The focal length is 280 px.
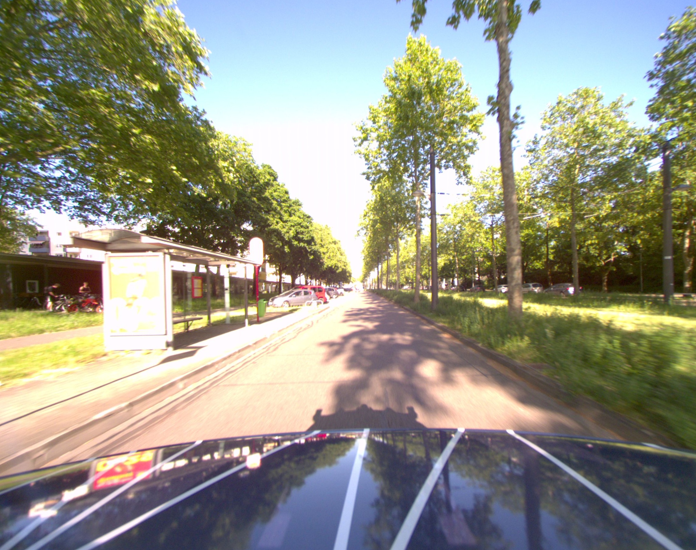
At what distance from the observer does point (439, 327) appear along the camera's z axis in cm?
955

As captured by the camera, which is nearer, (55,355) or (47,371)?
(47,371)

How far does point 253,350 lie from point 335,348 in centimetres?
218

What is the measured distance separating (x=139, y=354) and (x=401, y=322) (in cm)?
930

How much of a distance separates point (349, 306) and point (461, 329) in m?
17.5

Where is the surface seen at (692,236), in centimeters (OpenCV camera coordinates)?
(2649, -298, 1973)

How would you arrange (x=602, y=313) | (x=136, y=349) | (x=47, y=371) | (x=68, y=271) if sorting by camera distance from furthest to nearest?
(x=68, y=271) > (x=602, y=313) > (x=136, y=349) > (x=47, y=371)

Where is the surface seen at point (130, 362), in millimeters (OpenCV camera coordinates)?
(-4674, 1896, 6303)

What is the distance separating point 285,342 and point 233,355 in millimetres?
2417

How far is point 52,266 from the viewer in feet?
73.9

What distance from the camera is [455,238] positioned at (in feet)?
140

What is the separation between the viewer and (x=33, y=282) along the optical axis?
71.8 feet

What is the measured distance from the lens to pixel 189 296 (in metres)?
9.75

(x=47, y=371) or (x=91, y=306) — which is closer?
(x=47, y=371)

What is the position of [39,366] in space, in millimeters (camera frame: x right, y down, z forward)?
(-5867, 1770, 5714)

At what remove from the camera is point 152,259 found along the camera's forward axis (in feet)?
26.7

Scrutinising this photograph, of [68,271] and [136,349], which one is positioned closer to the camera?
[136,349]

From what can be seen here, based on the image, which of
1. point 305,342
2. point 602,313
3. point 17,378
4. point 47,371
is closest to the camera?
point 17,378

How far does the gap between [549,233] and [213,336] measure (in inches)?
1633

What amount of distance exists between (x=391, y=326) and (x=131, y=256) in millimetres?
8413

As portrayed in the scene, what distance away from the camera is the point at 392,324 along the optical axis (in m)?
11.9

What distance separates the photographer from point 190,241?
71.1 feet

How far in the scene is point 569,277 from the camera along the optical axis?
42443 millimetres
